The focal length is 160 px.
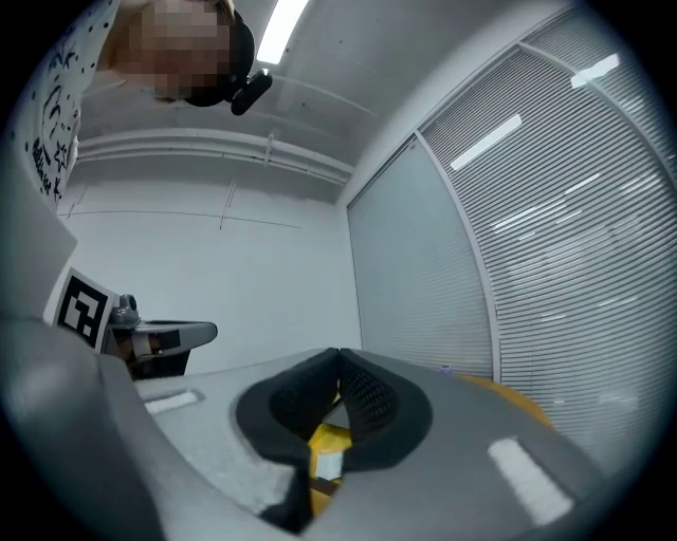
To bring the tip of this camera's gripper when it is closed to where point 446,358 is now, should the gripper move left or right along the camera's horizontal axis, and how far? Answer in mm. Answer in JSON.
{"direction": "right", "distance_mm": 618}

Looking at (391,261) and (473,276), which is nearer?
(473,276)

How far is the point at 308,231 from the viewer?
185.7 cm

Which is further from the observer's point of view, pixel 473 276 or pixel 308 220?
pixel 308 220

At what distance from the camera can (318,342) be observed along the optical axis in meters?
1.466

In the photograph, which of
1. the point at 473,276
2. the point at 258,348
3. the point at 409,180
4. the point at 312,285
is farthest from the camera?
the point at 312,285

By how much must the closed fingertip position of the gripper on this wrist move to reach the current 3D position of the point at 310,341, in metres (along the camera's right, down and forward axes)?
(-0.274, 0.645, 1.327)

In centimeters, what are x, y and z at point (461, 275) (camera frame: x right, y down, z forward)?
(66.2, 3.5, 74.7)

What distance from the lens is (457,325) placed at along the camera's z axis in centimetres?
73.0

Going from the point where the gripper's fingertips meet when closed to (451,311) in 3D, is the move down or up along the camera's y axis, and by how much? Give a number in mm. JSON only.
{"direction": "down", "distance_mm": 185}

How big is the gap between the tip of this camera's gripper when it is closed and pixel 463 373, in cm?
99.6

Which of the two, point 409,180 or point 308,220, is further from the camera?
point 308,220

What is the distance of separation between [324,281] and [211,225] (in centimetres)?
135.2

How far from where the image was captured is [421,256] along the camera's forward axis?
98.9 cm

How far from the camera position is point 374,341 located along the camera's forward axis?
1290mm

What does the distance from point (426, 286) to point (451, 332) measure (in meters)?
0.311

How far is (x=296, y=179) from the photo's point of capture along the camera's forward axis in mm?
2080

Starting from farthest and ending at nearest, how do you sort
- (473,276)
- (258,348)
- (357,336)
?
(357,336)
(258,348)
(473,276)

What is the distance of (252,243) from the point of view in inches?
59.52

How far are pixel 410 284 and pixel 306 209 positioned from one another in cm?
156.7

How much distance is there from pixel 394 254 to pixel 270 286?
1.152 metres

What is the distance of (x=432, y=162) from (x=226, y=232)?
1920 mm

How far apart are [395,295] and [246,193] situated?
1954 mm

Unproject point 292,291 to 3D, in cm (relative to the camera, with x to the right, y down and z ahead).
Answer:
(-47.0, 22.1, 153.7)

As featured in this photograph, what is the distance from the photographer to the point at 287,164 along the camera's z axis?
1.589 metres

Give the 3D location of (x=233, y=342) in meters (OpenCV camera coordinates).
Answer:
(-0.906, 0.631, 1.140)

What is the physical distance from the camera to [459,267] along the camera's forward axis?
76.1cm
